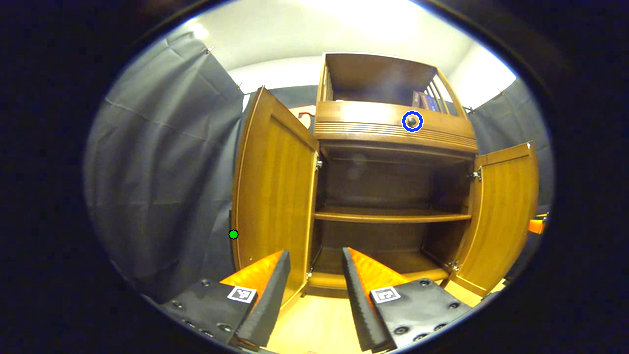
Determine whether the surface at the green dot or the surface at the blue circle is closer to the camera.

The surface at the green dot.

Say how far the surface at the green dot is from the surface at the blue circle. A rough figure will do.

Roughly 49 centimeters.

